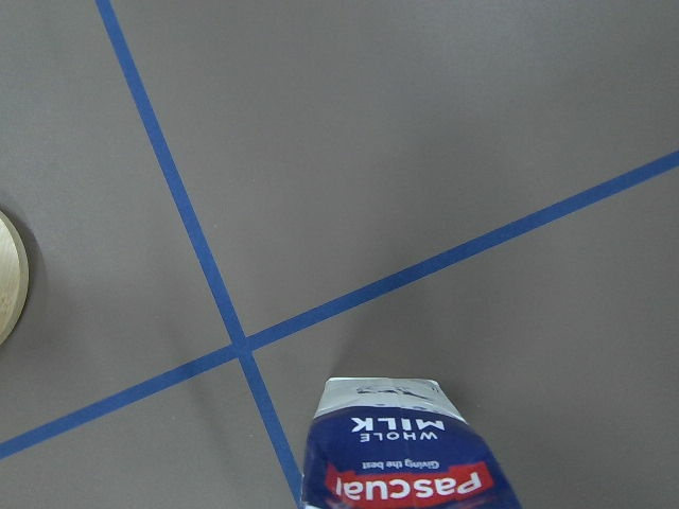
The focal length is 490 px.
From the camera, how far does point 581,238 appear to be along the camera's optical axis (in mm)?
330

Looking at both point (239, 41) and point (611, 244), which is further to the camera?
point (239, 41)

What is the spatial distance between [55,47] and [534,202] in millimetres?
357

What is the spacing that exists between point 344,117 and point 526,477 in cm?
26.9

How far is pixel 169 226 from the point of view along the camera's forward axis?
0.341 metres

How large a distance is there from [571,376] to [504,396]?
4.5 cm

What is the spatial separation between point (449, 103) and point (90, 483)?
0.354m

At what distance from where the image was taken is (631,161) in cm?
33.3

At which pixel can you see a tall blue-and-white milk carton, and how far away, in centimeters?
(410, 455), 18.3 centimeters

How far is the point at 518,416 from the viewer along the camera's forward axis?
1.057 feet

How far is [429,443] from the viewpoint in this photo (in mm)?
189

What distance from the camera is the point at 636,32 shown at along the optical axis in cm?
34.0

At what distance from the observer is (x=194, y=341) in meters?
0.334

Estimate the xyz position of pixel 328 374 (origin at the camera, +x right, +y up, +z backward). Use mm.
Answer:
(-8, -78, -329)

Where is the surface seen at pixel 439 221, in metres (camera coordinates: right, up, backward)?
(0.068, 0.025, -0.335)

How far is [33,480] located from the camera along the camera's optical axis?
0.330 m
